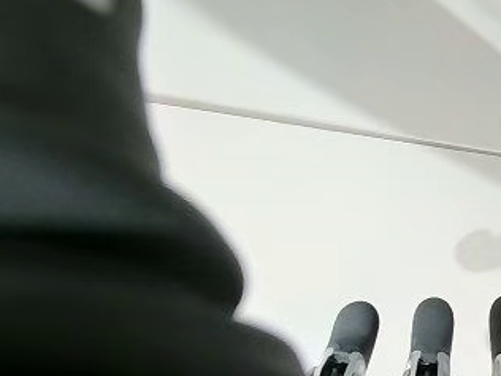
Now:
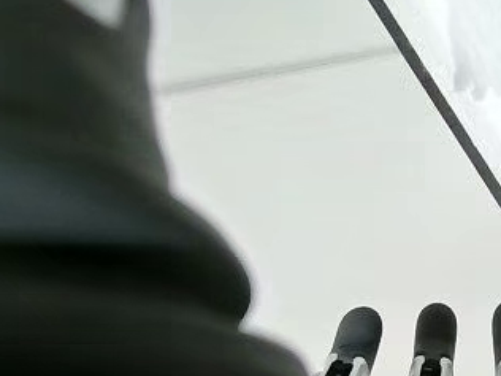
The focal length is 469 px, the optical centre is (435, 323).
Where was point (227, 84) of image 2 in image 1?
[476, 158]
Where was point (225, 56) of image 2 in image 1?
[477, 139]
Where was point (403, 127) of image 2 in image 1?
out of view
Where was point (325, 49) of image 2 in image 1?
out of view
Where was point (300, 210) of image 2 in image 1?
out of view
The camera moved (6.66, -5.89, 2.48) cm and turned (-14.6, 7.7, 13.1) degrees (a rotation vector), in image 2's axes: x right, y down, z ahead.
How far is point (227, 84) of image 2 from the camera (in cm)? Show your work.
Match in image 1: (476, 158)
Lens distortion: small
Without the rotation = (476, 158) rotated by (14.6, -7.7, -13.1) degrees = (355, 9)
Disparity in x = 355 − 227 = 128 px
Pixels from centre = 355 − 435 = -80 px
Depth = (focal length × move right − pixels from centre × move ahead) / disparity = (469 × 6.66 − (-80) × 2.48) / 128 = (3123.54 − (-198.4)) / 128 = 3321.94 / 128 = 26.0 cm
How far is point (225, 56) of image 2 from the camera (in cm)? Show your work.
Match in image 1: (477, 139)
Lens distortion: small
Without the rotation = (477, 139) rotated by (14.6, -7.7, -13.1) degrees = (351, -16)
Disparity in x = 351 − 225 = 126 px
Pixels from centre = 351 − 435 = -84 px
Depth = (focal length × move right − pixels from centre × move ahead) / disparity = (469 × 6.66 − (-84) × 2.48) / 126 = (3123.54 − (-208.32)) / 126 = 3331.86 / 126 = 26.4 cm
